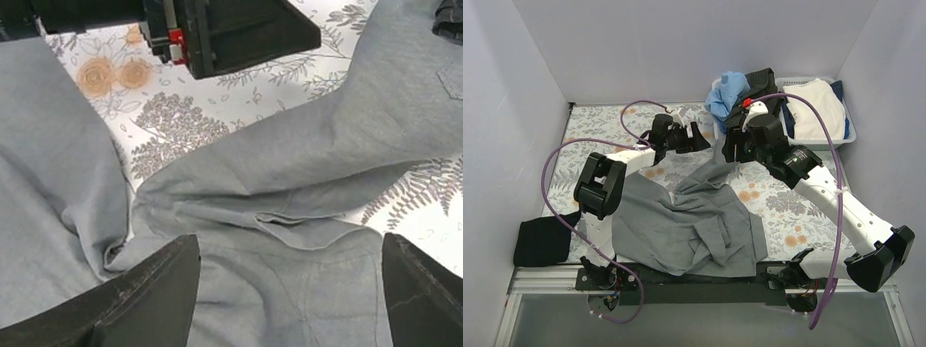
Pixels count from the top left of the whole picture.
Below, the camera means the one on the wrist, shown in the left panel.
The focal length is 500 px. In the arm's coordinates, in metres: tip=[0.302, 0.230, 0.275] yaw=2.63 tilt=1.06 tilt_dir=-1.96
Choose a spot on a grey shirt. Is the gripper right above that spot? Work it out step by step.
Grey shirt: pixel (293, 293)
Where the gripper would land: (362, 261)
Gap right in the image: about -0.055 m
Gap up in the image: about -0.026 m
Image right, in the arm's axes = (cos(yaw), sin(yaw)) = (cos(2.63), sin(2.63)) = (-0.872, 0.490)
Image up, in the arm's axes = (-sin(yaw), cos(yaw)) = (-0.490, -0.872)
Move = gap right * image right + gap up * image up = -0.055 * (-0.872, 0.490) + (-0.026) * (-0.490, -0.872) = (0.061, -0.004) m
Target = tip + move = (0.302, 0.230) + (0.061, -0.004) = (0.363, 0.226) m
Distance to move = sqrt(0.061^2 + (-0.004)^2) = 0.061 m
Lined up (within 0.02 m)? 0.061 >= 0.02, so no
